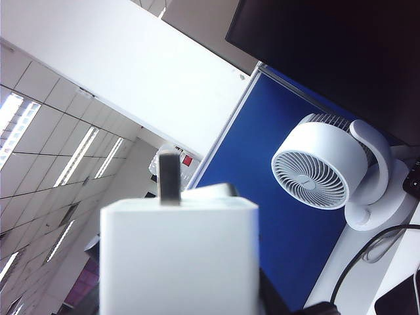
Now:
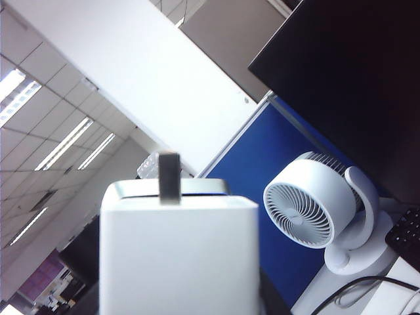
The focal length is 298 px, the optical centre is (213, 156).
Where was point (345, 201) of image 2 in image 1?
[355, 156]
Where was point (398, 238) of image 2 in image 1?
[415, 183]
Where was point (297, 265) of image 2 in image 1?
[319, 229]
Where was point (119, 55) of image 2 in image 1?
[107, 58]
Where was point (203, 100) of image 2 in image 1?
[199, 85]
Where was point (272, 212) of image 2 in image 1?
[283, 182]
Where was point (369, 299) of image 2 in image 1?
[394, 251]
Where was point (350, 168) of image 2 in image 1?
[354, 123]
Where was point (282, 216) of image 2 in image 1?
[294, 183]
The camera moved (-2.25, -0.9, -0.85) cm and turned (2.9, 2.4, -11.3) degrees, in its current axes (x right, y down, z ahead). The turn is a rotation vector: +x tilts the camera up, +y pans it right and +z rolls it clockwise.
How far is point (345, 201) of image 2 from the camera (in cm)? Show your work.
In image 1: (355, 156)
Lens distortion: small
Corrected for the turn = (355, 156) rotated by (-2.9, -2.4, 11.3) degrees = (336, 197)
Parallax in x = 336 − 345 = -9 px, too small to triangulate
Depth ≈ 61.3 cm
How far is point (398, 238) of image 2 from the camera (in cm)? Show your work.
In image 1: (415, 183)
Lens distortion: small
Corrected for the turn = (415, 183) rotated by (-2.9, -2.4, 11.3) degrees = (389, 235)
Parallax in x = 389 − 398 = -9 px, too small to triangulate
Depth ≈ 57.7 cm
